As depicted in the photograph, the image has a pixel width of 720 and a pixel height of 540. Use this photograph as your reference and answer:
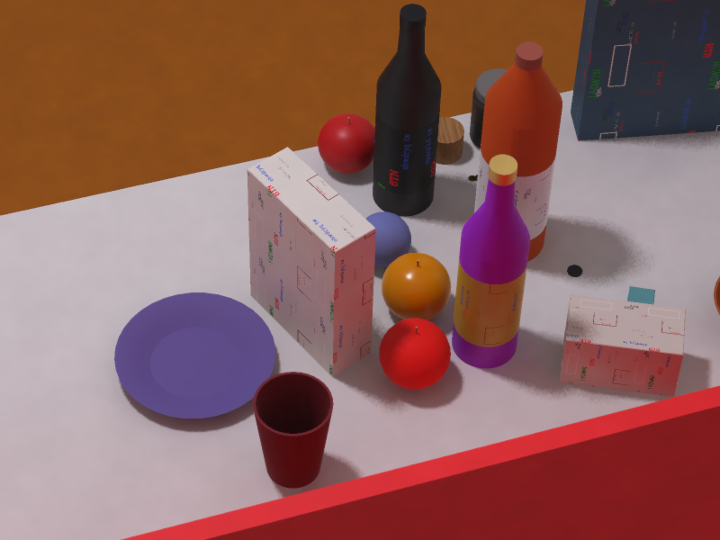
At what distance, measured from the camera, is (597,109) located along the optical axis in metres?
2.577

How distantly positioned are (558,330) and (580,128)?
1.036ft

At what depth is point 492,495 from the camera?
1741 mm

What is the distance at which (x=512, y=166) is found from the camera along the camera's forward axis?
216.9 cm

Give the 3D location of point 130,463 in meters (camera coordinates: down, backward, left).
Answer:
(0.215, -2.275, 0.255)

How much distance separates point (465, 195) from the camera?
100.42 inches

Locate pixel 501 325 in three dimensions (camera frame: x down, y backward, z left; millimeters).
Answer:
(62, -2317, -160)

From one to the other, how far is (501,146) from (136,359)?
19.05 inches

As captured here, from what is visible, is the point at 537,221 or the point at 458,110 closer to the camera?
the point at 537,221

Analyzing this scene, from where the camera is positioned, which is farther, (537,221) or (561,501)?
(537,221)

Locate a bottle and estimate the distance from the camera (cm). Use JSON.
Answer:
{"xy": [407, 122], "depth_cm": 240.2}

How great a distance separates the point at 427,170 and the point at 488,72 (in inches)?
6.68

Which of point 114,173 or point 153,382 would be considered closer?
point 153,382

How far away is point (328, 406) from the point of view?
2.203 meters

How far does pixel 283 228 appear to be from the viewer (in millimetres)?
2272

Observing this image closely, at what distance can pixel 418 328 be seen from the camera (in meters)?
2.314

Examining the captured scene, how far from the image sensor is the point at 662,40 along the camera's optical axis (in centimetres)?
250.0

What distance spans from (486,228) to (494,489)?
53.6 centimetres

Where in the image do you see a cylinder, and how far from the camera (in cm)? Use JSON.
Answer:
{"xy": [449, 140], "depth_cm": 255.9}
